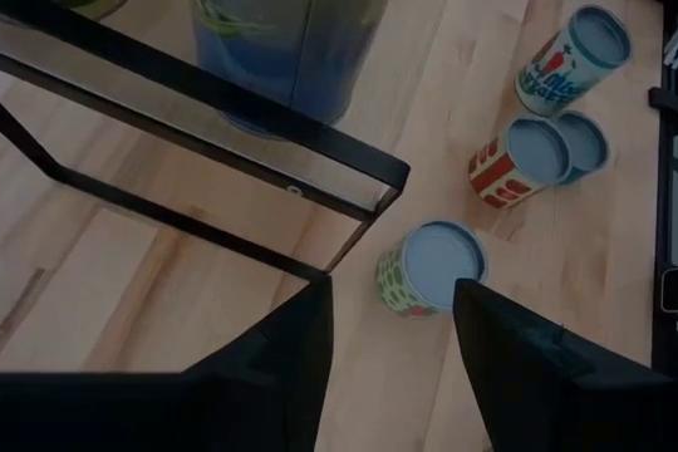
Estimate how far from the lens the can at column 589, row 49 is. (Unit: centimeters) Approximately 35.2 cm
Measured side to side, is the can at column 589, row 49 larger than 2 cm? Yes
